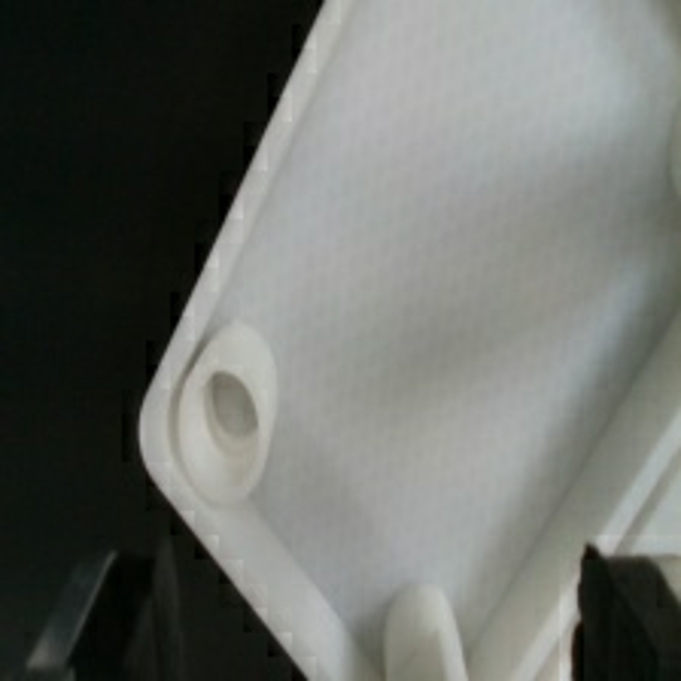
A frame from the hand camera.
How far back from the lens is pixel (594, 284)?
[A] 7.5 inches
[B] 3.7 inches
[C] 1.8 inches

A

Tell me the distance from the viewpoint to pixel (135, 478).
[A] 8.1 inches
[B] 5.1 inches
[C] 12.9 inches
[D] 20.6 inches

A

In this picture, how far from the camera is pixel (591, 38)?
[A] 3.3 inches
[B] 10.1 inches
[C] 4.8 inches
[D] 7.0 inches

D

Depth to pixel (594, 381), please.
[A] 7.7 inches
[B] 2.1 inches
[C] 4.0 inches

A

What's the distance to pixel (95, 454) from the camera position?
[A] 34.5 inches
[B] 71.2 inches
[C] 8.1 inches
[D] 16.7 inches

C

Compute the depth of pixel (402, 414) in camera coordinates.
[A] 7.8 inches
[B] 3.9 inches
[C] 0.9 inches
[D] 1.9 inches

A

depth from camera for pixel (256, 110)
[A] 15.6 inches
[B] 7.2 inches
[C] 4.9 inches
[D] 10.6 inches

B

